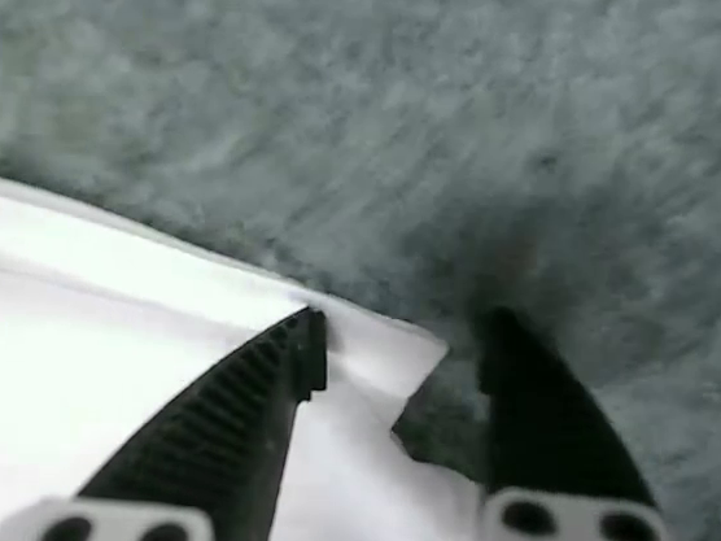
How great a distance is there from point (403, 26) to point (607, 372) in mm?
78

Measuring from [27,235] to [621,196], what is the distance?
4.34 inches

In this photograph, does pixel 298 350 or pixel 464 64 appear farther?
pixel 298 350

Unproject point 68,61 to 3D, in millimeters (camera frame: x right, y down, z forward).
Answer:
(-48, -34, 96)

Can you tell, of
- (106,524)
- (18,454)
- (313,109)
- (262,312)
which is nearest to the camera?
(106,524)

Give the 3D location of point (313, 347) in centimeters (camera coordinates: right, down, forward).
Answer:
(-1.0, 1.5, 12.0)

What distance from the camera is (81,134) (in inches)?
4.04

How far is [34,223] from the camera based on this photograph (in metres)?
0.114

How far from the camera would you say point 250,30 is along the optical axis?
0.298 ft

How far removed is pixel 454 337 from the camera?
0.390 feet

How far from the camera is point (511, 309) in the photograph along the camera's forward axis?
114 millimetres

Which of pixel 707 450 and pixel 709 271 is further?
pixel 707 450

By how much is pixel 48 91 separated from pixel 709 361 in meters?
0.131

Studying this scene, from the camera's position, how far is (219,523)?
8.0 cm

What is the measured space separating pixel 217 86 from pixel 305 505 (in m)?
0.104

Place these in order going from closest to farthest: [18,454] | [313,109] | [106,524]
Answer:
[106,524], [313,109], [18,454]

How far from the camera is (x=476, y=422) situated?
130 millimetres

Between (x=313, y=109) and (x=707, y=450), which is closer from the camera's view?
(x=313, y=109)

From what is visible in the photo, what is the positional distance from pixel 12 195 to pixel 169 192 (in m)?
0.031

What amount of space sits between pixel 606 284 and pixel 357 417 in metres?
0.060

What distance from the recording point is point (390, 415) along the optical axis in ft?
0.431

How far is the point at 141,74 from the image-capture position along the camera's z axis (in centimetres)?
9.6

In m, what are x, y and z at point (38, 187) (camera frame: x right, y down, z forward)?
(-0.060, -0.015, 0.109)
